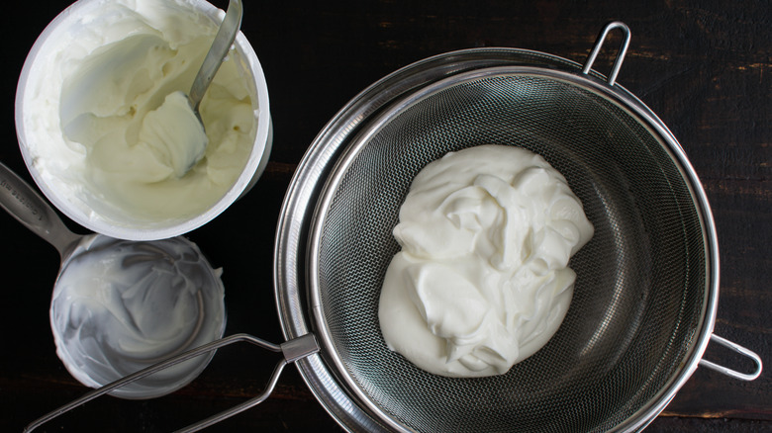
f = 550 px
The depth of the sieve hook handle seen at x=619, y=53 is 27.5 cm.
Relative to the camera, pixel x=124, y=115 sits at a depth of 29.2 cm.
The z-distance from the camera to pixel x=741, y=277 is 34.8 cm.
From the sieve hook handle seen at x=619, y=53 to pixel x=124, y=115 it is 25.7 cm.
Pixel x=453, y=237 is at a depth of 31.0 cm.
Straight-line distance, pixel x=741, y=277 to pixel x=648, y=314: 7.4 cm.
